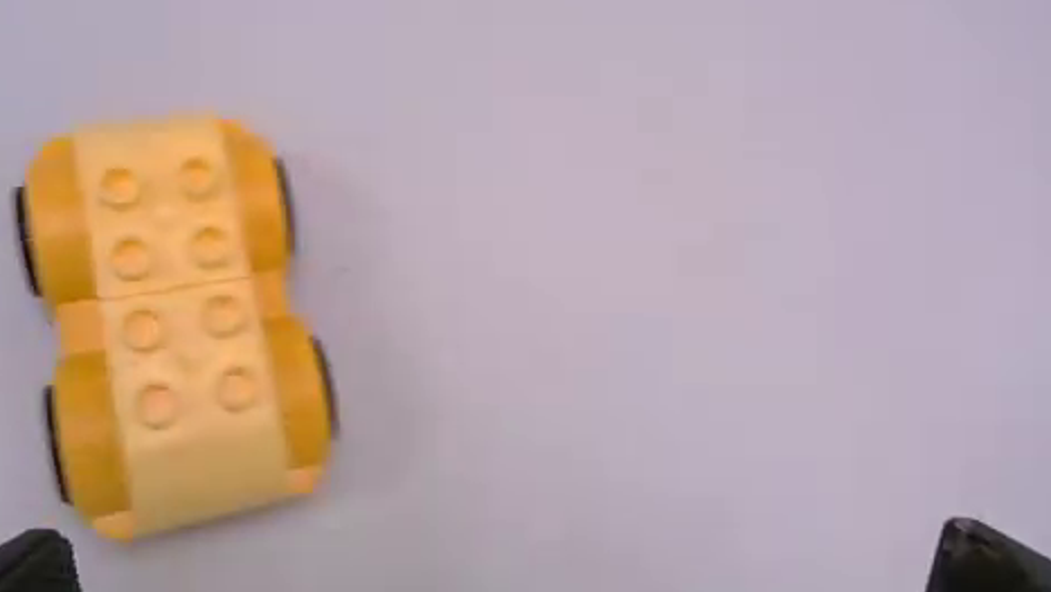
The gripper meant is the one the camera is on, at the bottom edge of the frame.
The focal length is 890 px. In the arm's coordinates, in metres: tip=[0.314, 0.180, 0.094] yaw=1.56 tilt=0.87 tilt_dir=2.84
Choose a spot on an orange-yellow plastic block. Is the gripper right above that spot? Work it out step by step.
Orange-yellow plastic block: pixel (190, 399)
Where the gripper would land: (327, 585)
Offset right in the picture ≈ -0.035 m
Offset up in the picture ≈ 0.037 m
Picture right, in the arm's axes = (cos(yaw), sin(yaw)) = (cos(1.56), sin(1.56)) = (0.011, 1.000)
Picture up, in the arm's axes = (-sin(yaw), cos(yaw)) = (-1.000, 0.011)
Move = offset right × picture right + offset up × picture up = -0.035 × (0.011, 1.000) + 0.037 × (-1.000, 0.011) = (-0.037, -0.035) m
Goal = tip + move = (0.314, 0.180) + (-0.037, -0.035) = (0.277, 0.145) m
Distance to move = √((-0.037)² + (-0.035)²) = 0.051 m
Lined up (within 0.02 m)? 0.051 ≥ 0.02, so no
